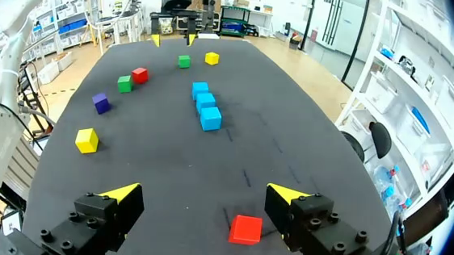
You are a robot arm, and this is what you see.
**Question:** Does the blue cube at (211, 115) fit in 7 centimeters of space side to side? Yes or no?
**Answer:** Yes.

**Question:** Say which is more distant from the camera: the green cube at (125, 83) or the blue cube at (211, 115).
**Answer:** The green cube.

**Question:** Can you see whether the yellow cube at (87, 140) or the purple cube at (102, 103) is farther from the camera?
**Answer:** The purple cube.

